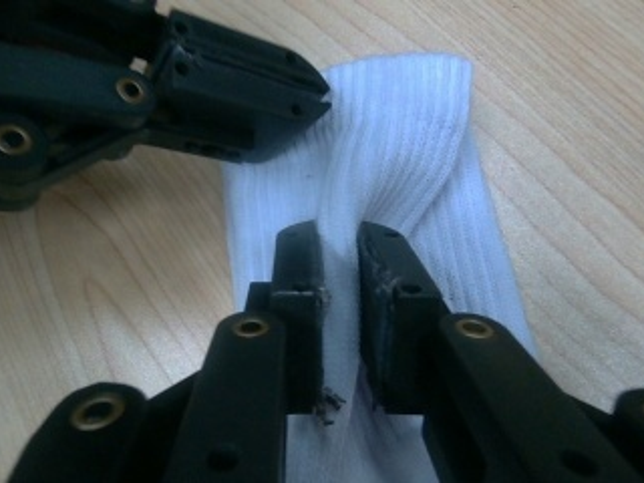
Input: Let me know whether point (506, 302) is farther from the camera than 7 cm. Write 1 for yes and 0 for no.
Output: 1
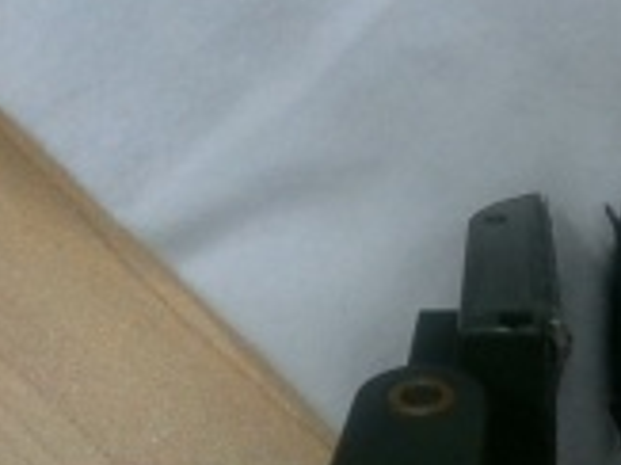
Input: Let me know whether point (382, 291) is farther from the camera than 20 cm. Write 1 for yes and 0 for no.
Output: 0
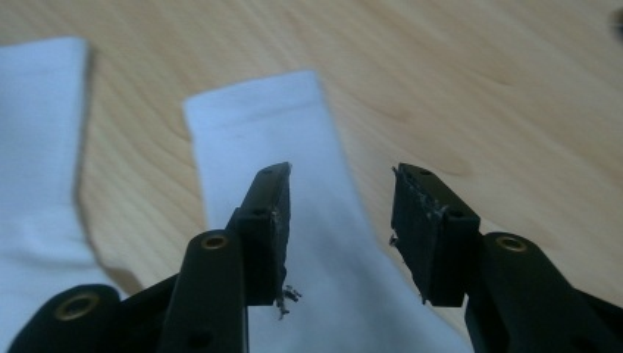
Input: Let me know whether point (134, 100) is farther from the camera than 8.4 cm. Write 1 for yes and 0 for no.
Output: 1
